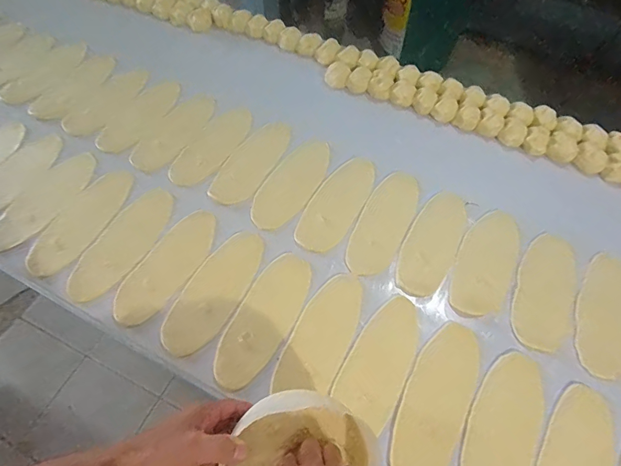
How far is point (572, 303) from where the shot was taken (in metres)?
0.617

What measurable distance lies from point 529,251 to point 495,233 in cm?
6.1

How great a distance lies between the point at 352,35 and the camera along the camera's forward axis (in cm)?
215.6

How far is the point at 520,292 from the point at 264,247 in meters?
0.427

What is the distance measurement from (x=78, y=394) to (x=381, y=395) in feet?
3.915

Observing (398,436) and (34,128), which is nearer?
(398,436)

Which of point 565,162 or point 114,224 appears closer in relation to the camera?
point 114,224

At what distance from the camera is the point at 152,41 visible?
3.397 feet

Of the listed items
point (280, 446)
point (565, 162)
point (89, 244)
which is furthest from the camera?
point (565, 162)

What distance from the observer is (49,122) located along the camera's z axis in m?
0.823

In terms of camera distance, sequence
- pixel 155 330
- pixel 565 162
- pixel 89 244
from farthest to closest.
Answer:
pixel 565 162, pixel 89 244, pixel 155 330

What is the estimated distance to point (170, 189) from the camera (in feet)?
2.429

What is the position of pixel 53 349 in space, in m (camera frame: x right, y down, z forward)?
(-0.951, 0.430, 1.454)

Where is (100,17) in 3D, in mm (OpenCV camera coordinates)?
(-552, -566, 1034)

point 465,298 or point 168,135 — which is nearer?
point 465,298

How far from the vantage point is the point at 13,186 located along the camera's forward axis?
74.3cm

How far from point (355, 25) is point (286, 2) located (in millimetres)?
423

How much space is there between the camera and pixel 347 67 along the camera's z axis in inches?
34.39

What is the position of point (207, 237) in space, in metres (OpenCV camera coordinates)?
(-0.180, 0.009, 0.686)

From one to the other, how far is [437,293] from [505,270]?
0.404 ft

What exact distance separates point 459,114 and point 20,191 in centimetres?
86.7

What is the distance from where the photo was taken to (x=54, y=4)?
1.031 meters

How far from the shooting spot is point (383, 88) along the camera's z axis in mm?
854
